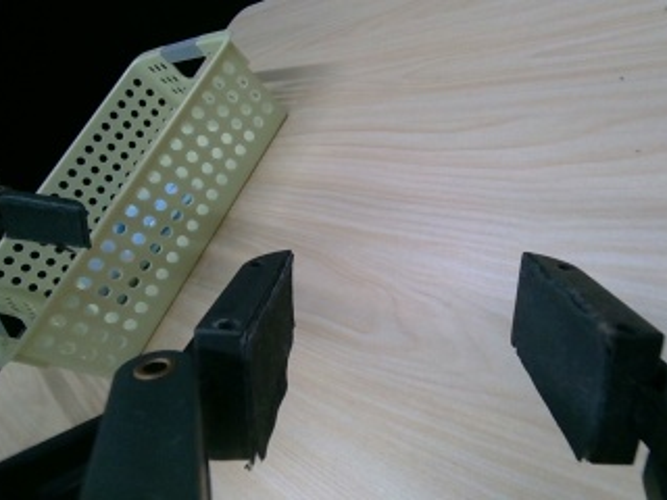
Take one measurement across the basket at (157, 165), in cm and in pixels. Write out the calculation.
Actual size ~ 27.1 cm
Edges: (23, 361), (244, 61)
Apparent size = sqrt((244 - 23)**2 + (361 - 61)**2) = 373 px
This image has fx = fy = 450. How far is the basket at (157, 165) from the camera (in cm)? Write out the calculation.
Depth = focal length * actual size / apparent size = 450 * 27.1 / 373 = 32.7 cm
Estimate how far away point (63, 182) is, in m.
0.468
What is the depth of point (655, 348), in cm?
6.7
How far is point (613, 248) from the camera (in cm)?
19.1
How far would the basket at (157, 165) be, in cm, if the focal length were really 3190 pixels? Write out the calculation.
Depth = focal length * actual size / apparent size = 3190 * 27.1 / 373 = 231.8 cm
